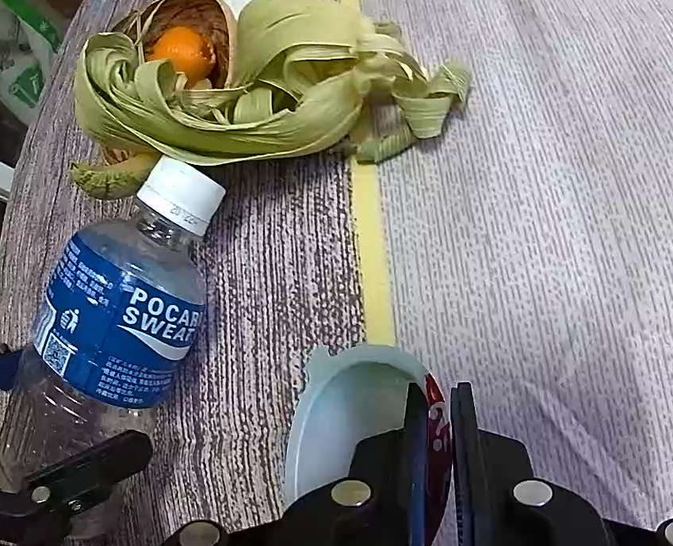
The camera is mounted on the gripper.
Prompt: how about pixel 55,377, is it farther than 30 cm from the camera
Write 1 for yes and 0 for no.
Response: 0

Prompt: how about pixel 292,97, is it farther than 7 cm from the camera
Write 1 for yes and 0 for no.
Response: 1

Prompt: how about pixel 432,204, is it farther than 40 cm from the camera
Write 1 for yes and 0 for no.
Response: 0

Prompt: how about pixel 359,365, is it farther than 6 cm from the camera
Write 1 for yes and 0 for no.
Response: 1

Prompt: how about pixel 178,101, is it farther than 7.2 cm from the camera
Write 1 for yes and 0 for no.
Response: 1

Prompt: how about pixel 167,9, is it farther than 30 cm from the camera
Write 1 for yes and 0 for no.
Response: 0

